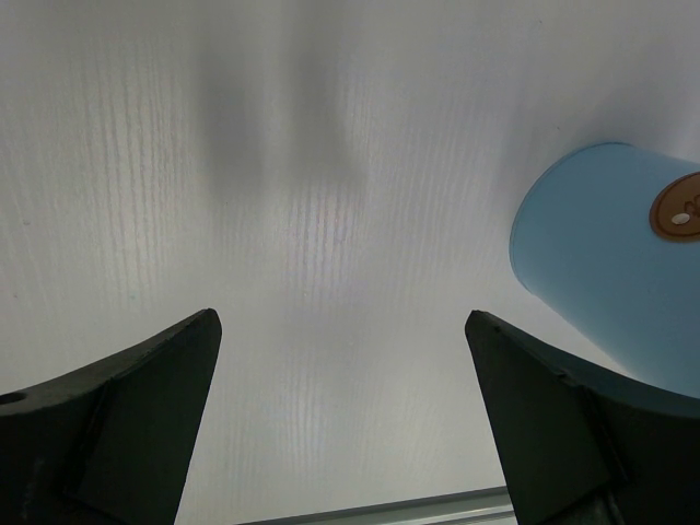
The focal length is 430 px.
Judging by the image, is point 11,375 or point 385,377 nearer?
point 11,375

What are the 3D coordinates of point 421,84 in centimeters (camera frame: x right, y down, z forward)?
(3.4, -8.7, 20.4)

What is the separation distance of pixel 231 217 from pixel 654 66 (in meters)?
0.238

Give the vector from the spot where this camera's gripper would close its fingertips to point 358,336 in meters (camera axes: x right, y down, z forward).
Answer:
(0.006, 0.024, 0.112)

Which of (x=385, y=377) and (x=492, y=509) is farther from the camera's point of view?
(x=492, y=509)

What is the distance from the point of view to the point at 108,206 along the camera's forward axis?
0.642ft

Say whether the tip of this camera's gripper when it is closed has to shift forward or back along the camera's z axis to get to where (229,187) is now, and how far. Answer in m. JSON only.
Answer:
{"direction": "forward", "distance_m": 0.055}

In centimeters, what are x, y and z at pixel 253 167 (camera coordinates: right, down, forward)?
(-4.7, -4.7, 20.3)

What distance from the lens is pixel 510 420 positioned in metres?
0.114

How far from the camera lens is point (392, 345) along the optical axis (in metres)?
0.271

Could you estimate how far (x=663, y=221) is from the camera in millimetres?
174

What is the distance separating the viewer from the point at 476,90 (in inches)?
8.29

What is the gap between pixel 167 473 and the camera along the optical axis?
0.349ft

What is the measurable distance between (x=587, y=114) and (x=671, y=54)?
52 mm

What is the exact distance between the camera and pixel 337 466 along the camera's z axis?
0.310m

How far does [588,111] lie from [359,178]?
13.2cm

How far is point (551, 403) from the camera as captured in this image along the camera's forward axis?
0.091 m

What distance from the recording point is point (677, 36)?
0.222 metres

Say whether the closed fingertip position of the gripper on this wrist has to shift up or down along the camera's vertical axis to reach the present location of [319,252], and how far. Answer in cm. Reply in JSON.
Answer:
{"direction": "up", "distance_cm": 2.7}

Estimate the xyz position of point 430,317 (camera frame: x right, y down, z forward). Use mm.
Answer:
(49, 32, 268)

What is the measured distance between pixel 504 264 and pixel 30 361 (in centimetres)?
27.1

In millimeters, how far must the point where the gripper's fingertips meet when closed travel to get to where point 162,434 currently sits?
67

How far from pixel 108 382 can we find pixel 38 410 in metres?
0.020

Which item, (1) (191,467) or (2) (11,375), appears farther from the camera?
(1) (191,467)

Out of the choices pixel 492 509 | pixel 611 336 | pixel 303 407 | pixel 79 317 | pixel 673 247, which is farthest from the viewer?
pixel 492 509

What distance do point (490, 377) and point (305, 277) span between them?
5.06 inches

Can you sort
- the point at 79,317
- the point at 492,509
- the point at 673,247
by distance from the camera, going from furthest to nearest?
the point at 492,509 > the point at 79,317 > the point at 673,247
